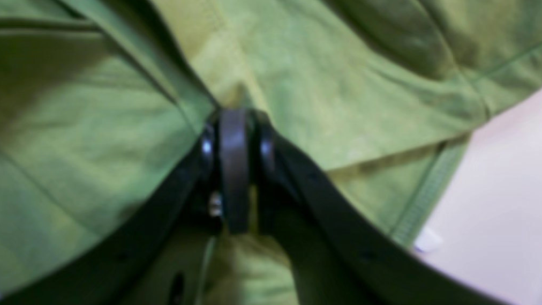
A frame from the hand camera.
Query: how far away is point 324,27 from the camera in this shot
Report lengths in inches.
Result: 4.7in
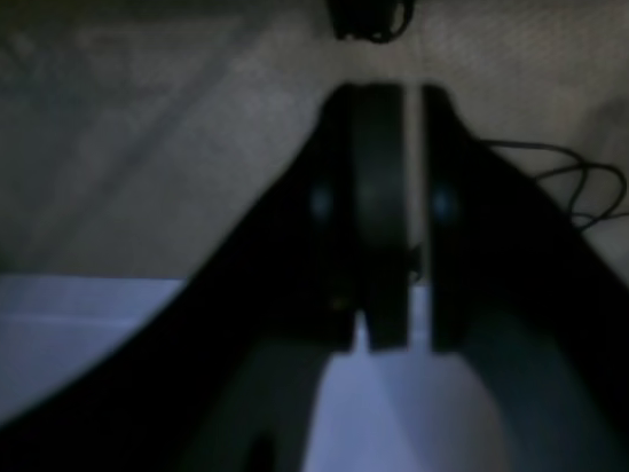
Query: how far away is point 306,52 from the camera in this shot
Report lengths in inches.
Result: 28.5in
